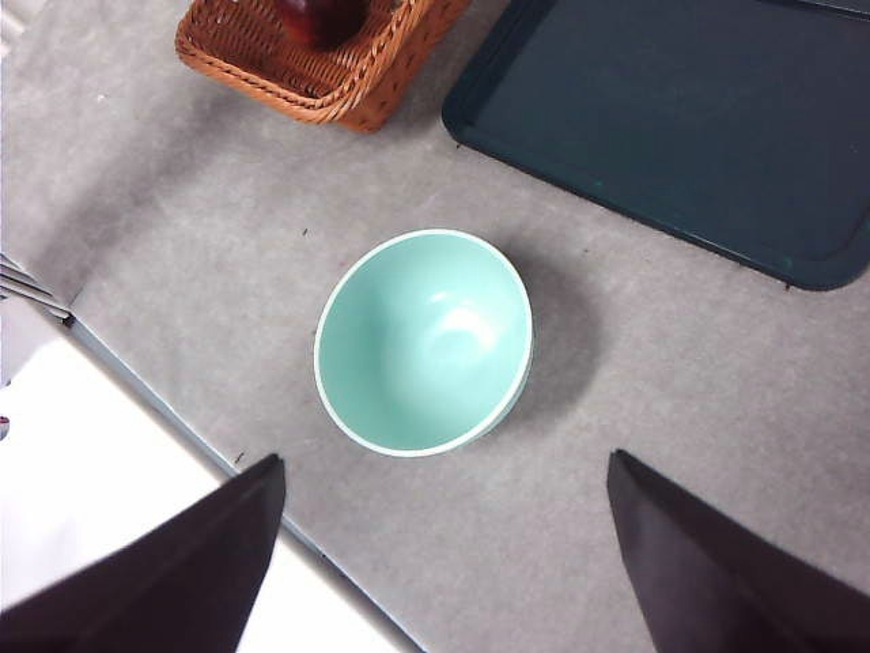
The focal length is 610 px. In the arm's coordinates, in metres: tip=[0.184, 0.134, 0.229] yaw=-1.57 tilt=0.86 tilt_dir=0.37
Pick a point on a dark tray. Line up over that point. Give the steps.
Dark tray: pixel (681, 123)
Spot straight below the gripper: (608, 545)
Error right in the image ≈ 0.065 m
Error up in the image ≈ 0.226 m
Image right, in the arm's axes = (cos(yaw), sin(yaw)) = (cos(-1.57), sin(-1.57)) = (0.001, -1.000)
Image up, in the arm's axes = (-sin(yaw), cos(yaw)) = (1.000, 0.001)
Move = error right · image right + error up · image up = 0.065 · (0.001, -1.000) + 0.226 · (1.000, 0.001) = (0.226, -0.065) m
New position = tip + move = (0.184, 0.134) + (0.226, -0.065) = (0.410, 0.069) m
Length of the move = √(0.226² + (-0.065)²) = 0.235 m
Lined up before the move (within 0.02 m)? 0.235 ≥ 0.02, so no
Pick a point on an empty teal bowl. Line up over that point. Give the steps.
Empty teal bowl: pixel (423, 342)
Spot straight below the gripper: (608, 545)
Error right in the image ≈ -0.096 m
Error up in the image ≈ 0.116 m
Image right, in the arm's axes = (cos(yaw), sin(yaw)) = (cos(-1.57), sin(-1.57)) = (0.001, -1.000)
Image up, in the arm's axes = (-sin(yaw), cos(yaw)) = (1.000, 0.001)
Move = error right · image right + error up · image up = -0.096 · (0.001, -1.000) + 0.116 · (1.000, 0.001) = (0.116, 0.096) m
New position = tip + move = (0.184, 0.134) + (0.116, 0.096) = (0.300, 0.230) m
Length of the move = √(0.116² + 0.096²) = 0.151 m
Lined up before the move (within 0.02 m)? 0.151 ≥ 0.02, so no
